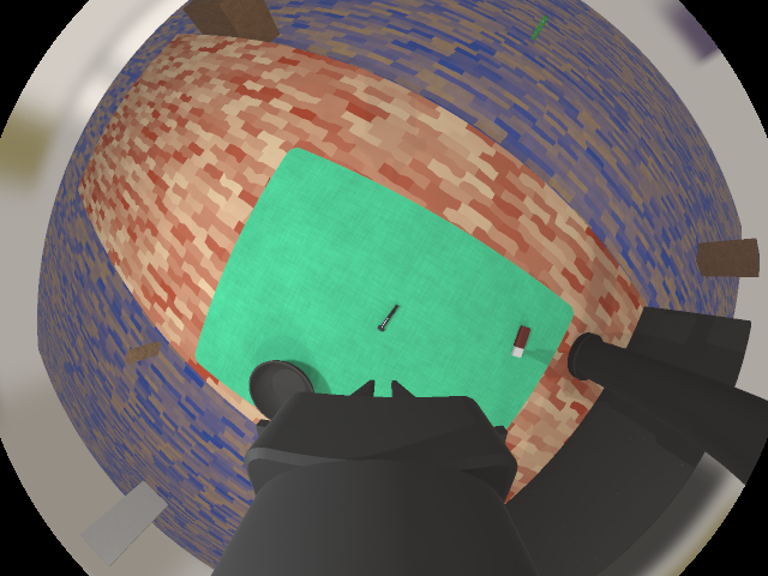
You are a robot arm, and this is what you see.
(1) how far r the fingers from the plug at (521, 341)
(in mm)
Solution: about 308 millimeters
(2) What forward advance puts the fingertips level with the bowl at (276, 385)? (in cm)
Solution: about 22.7 centimeters
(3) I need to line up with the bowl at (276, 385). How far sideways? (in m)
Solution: left by 0.179 meters
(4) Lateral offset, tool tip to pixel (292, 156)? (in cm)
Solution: left by 15.3 centimeters
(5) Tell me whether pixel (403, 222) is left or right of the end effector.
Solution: right
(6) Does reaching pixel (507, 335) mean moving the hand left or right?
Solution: right
